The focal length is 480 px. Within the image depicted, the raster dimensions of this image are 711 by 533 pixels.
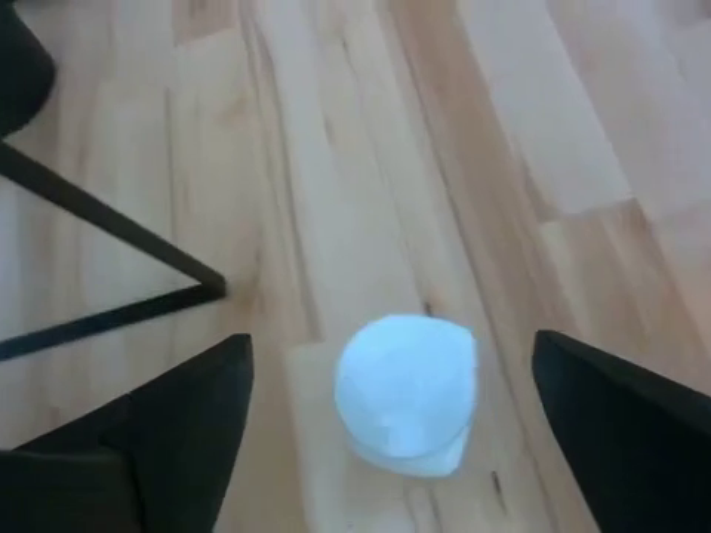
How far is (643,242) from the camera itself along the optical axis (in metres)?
0.210

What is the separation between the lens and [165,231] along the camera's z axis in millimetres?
271

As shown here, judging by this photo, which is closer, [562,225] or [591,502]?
[591,502]

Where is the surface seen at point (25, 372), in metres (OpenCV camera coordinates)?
(-0.184, 0.059, 0.262)

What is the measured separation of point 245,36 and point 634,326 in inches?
10.88

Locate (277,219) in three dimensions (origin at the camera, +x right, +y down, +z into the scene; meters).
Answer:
(-0.042, -0.025, 0.256)

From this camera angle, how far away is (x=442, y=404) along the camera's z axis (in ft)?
0.407

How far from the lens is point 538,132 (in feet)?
0.783

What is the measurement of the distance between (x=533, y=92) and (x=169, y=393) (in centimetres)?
23.6

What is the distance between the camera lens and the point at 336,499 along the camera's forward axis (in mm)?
205

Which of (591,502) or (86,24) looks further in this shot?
(86,24)

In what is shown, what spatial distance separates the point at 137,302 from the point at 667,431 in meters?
0.252

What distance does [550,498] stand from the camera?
18.7 cm

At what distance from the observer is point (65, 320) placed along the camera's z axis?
26.7 cm

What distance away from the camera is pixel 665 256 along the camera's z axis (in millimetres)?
206

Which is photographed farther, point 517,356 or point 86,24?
point 86,24

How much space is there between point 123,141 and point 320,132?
0.432ft
